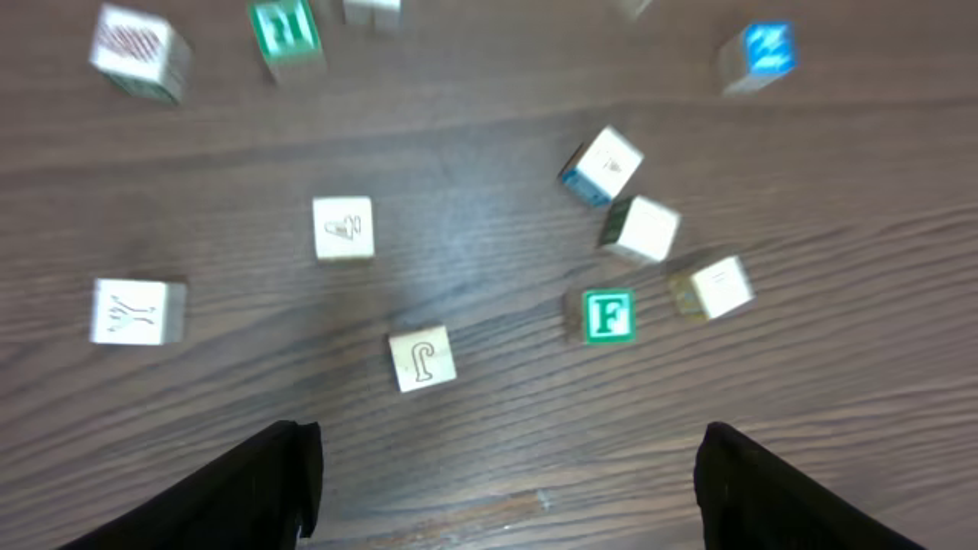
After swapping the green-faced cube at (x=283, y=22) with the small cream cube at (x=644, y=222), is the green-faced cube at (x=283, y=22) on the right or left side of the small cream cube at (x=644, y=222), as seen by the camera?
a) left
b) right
b
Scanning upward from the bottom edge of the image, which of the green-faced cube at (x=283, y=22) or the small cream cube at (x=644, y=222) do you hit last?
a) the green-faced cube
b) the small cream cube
a
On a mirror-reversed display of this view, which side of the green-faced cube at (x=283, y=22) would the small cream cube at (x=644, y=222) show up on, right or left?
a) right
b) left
b
